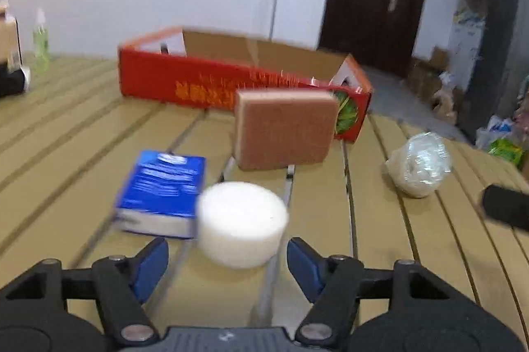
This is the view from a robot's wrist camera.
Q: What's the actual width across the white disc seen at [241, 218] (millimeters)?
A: about 55 millimeters
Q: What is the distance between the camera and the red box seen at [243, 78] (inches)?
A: about 13.9 inches
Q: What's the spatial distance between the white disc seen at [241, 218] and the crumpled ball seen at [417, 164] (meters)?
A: about 0.190 meters
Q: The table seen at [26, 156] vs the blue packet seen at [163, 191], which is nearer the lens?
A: the blue packet
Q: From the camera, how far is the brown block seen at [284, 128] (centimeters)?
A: about 27.8 centimeters
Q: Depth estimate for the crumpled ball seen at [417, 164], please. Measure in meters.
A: about 0.253 meters
